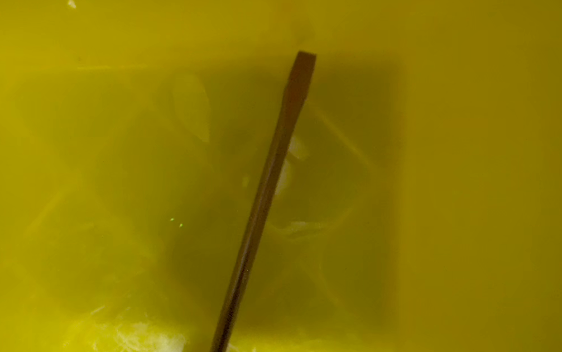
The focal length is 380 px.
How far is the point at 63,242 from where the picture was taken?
4.21 inches

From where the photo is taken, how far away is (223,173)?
0.363 feet

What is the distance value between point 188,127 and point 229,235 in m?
0.03

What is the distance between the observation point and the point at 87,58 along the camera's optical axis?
0.10 meters

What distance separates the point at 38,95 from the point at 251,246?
0.07 metres

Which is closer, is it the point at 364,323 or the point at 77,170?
the point at 77,170

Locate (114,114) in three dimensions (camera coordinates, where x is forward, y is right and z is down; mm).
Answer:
(102, -49, -17)

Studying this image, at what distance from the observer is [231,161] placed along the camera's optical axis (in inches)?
4.32

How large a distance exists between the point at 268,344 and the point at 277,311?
11 mm

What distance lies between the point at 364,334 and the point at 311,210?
0.04 meters

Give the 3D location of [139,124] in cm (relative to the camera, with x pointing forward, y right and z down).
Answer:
(10.4, -4.2, -1.4)

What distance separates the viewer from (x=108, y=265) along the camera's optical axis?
4.36 inches

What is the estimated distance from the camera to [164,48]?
9.9cm

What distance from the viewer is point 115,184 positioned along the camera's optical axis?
10.7cm

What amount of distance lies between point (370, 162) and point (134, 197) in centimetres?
7.0

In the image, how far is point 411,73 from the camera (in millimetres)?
107

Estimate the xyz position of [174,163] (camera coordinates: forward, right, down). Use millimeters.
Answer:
(108, -32, -3)

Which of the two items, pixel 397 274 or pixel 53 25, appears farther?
pixel 397 274

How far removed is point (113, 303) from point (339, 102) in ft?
0.29

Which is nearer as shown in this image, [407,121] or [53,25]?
[53,25]

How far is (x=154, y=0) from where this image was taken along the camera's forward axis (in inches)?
3.41
